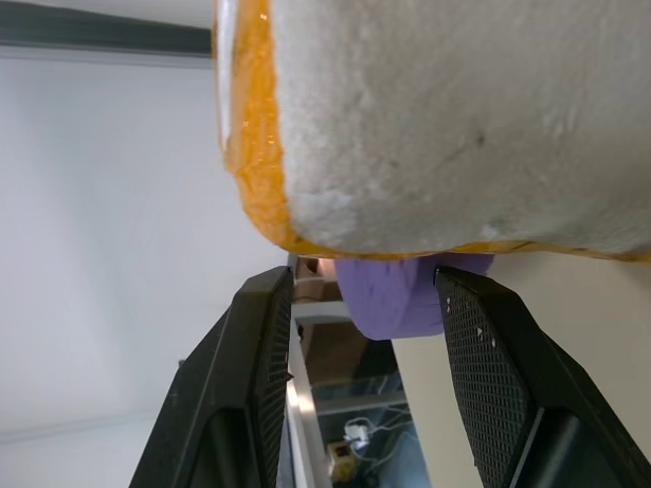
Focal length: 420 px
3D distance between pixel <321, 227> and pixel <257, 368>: 2.4 cm
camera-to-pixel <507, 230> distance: 6.9 cm
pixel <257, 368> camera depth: 6.5 cm
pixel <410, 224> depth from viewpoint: 6.5 cm
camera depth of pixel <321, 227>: 6.3 cm
